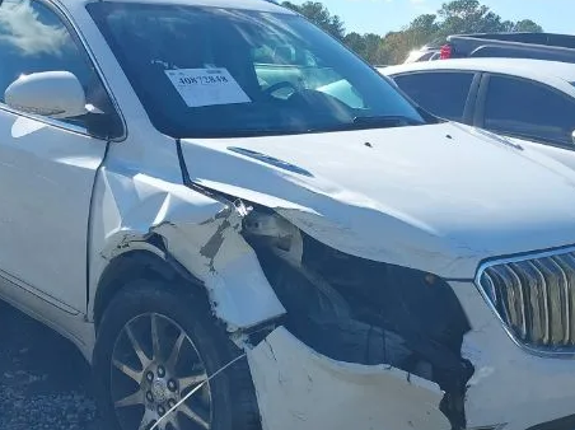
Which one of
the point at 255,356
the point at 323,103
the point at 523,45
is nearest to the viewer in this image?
the point at 255,356

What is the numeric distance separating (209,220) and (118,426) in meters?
0.99

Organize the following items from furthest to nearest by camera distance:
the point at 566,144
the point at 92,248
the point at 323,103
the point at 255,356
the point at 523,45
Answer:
the point at 523,45 → the point at 566,144 → the point at 323,103 → the point at 92,248 → the point at 255,356

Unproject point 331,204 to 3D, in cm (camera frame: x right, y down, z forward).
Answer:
(14, -3, 272)

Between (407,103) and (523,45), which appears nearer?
(407,103)

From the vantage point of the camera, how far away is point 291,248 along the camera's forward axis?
2.77 meters

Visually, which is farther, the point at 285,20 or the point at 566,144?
the point at 566,144

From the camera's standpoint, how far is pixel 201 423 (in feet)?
9.59

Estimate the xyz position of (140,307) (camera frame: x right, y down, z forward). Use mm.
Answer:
(-526, 330, 3027)

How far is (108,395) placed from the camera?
10.7ft

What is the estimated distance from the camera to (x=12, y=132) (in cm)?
361

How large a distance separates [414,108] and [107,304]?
1.85 metres

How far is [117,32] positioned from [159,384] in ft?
4.84

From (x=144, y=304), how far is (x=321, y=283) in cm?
68

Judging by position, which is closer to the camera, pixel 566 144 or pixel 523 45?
pixel 566 144

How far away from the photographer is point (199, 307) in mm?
2833

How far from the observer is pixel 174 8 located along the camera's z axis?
3.88 metres

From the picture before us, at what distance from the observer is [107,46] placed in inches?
135

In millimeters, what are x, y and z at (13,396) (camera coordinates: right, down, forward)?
(-1245, 823, 3815)

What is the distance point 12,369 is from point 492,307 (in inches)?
98.1

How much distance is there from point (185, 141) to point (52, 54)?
36.9 inches

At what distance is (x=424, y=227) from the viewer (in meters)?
2.68

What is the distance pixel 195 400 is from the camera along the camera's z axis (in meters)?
2.94
